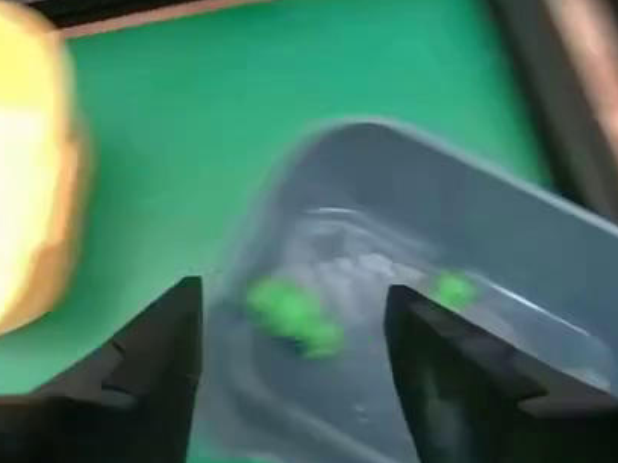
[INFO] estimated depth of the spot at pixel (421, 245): 21 cm.
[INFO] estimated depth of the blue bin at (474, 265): 21 cm.
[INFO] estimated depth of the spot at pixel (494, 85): 23 cm.
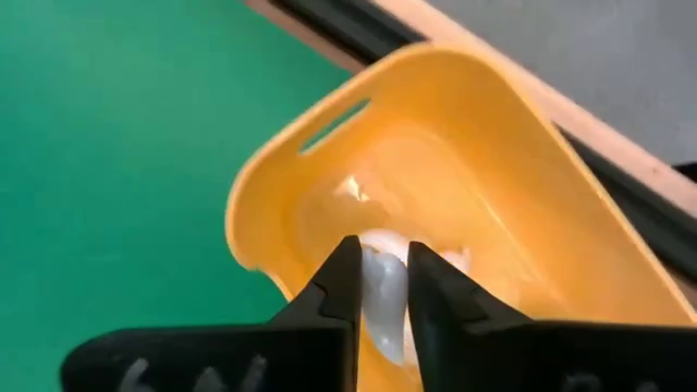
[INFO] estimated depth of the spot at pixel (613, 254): 13 cm.
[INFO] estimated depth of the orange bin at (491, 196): 16 cm.
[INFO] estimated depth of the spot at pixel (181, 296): 17 cm.
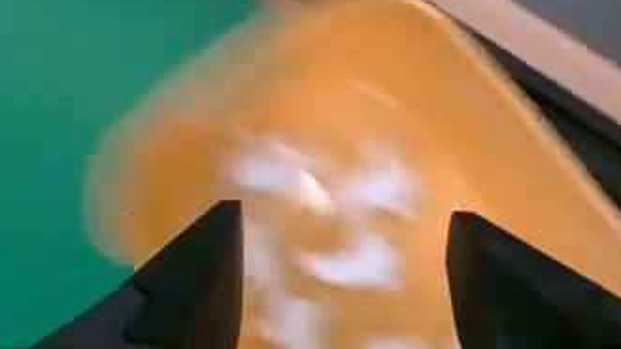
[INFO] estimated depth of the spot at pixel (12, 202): 21 cm.
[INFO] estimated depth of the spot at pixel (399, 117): 20 cm.
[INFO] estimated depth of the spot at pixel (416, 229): 20 cm.
